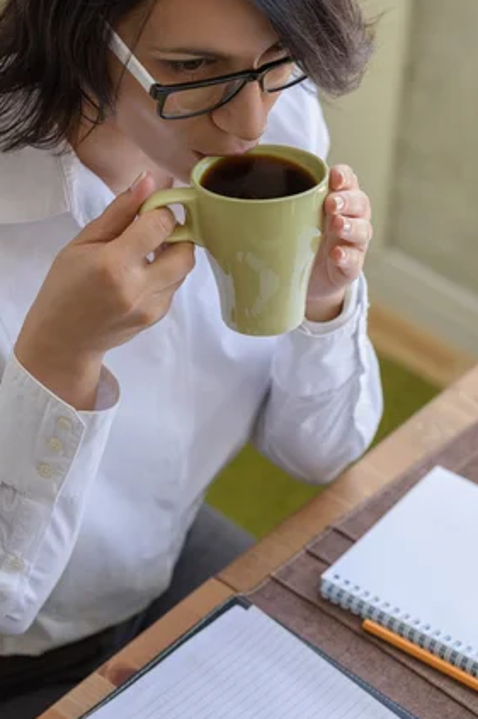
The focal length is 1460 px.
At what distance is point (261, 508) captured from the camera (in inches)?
90.7

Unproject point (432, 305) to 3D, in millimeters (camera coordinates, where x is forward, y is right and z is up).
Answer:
(2549, 338, 93)

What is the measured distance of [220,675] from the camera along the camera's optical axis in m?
1.09

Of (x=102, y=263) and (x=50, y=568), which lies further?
(x=50, y=568)

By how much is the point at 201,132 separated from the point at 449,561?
399 millimetres

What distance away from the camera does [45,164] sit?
47.2 inches

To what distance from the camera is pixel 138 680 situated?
1.09 meters

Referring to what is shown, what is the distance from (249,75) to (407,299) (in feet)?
5.11

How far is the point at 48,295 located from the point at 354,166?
153 centimetres

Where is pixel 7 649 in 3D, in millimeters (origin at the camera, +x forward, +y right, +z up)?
(1335, -210, -264)

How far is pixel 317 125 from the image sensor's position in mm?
1406

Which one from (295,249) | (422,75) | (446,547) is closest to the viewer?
(295,249)

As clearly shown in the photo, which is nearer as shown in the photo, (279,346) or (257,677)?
(257,677)

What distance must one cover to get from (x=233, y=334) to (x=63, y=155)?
0.81ft

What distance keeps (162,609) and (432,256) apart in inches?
47.7

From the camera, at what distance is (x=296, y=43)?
3.47 feet

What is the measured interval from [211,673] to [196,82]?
44 cm

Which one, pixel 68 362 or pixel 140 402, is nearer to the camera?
pixel 68 362

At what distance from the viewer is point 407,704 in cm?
108

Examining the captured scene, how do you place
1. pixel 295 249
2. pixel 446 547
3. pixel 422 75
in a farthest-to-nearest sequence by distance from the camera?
1. pixel 422 75
2. pixel 446 547
3. pixel 295 249

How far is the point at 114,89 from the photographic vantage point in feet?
3.64

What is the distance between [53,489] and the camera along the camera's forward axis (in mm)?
1145

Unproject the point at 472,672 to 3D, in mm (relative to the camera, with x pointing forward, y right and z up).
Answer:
(1102, 174, -233)
